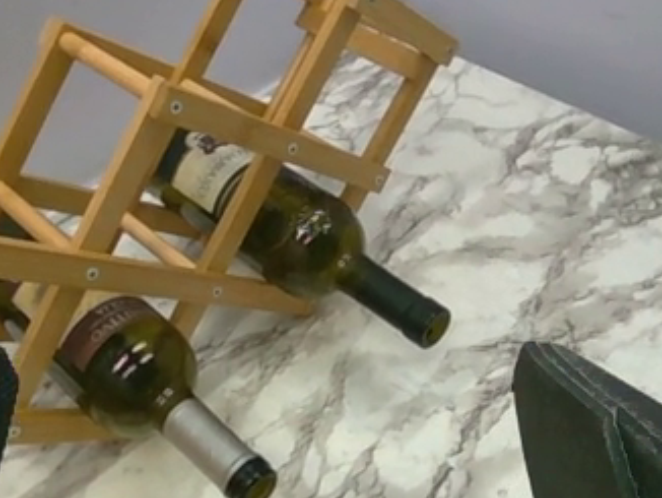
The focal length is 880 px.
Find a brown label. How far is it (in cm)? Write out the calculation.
Position in the image: (120, 312)
Edge pixels: (59, 359), (139, 297)
Apparent size = sqrt((139 - 59)**2 + (359 - 297)**2) = 101 px
True size ~ 6.0 cm
Depth = focal length * true size / apparent size = 880 * 6.0 / 101 = 52.3 cm
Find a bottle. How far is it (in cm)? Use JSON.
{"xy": [305, 230], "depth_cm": 58.2}
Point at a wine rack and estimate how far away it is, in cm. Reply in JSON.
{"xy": [352, 19], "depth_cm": 55.2}
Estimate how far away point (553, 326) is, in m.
0.636
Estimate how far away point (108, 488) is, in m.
0.570
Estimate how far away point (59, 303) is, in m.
0.497
